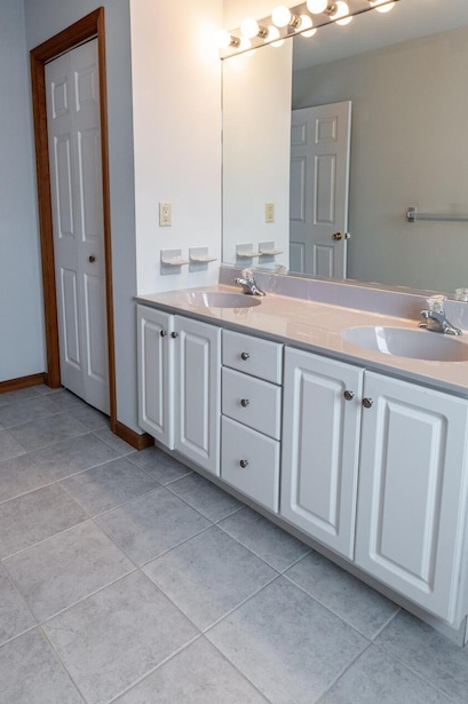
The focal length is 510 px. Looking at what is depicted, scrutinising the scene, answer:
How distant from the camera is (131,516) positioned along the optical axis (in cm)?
203

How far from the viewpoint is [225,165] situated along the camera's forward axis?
239 cm

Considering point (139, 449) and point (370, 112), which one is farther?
point (139, 449)

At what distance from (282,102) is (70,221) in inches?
53.9

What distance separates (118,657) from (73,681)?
0.38 ft

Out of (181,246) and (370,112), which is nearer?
(370,112)

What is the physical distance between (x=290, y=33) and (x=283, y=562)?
2054mm

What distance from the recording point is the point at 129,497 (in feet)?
7.08

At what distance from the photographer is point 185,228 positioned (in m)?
2.36

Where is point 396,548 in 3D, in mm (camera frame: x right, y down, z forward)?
(440, 518, 1458)

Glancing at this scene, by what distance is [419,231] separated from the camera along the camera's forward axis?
178 cm

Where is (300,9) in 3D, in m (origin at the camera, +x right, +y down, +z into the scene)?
(0.27, -1.41, 1.90)

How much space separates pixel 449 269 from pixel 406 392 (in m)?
0.63

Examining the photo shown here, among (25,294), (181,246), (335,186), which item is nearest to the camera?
(335,186)

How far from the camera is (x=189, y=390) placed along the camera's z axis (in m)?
2.10

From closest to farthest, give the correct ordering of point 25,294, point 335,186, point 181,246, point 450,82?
point 450,82 < point 335,186 < point 181,246 < point 25,294

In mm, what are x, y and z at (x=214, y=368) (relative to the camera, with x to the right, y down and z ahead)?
(-73, 49, 1942)

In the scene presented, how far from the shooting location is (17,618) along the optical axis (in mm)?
1584

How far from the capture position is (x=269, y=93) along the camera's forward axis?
217 centimetres

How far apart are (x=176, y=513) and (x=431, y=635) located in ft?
3.10

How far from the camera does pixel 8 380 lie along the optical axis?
3206 millimetres

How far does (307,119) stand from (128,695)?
6.59ft

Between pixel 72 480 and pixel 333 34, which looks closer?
pixel 333 34
